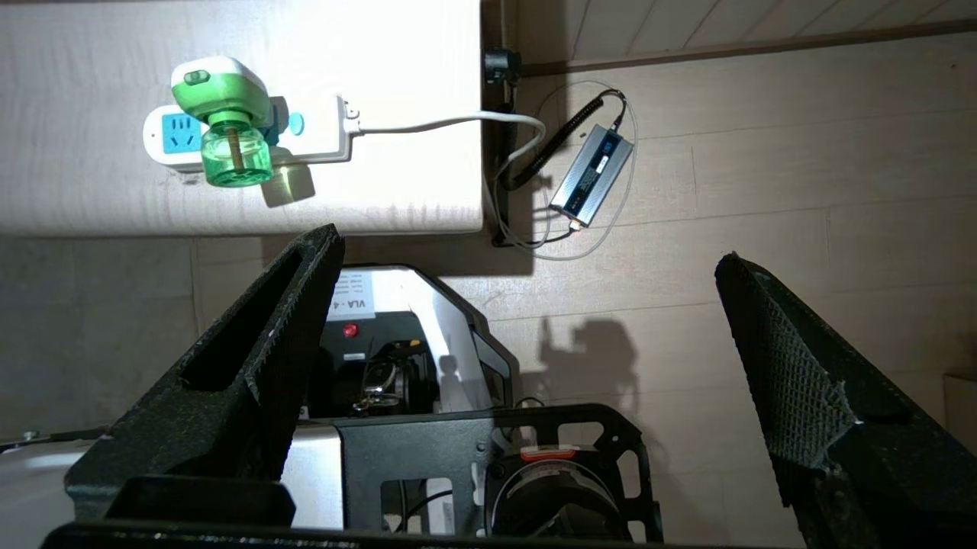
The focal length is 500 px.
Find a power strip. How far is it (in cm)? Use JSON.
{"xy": [307, 134], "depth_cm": 39.9}
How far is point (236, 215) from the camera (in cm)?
43.4
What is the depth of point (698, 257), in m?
1.123
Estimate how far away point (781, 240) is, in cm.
110.3
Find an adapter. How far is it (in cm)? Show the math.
Location: (598, 162)
Edge pixels: (568, 216), (616, 132)
Size in pixels = √((616 − 568)² + (216 − 132)²) = 97 px
Real size ≈ 21.1 cm
Distance from the camera = focal length × real size / size in pixels = 500 × 21.1 / 97 = 108.8 cm
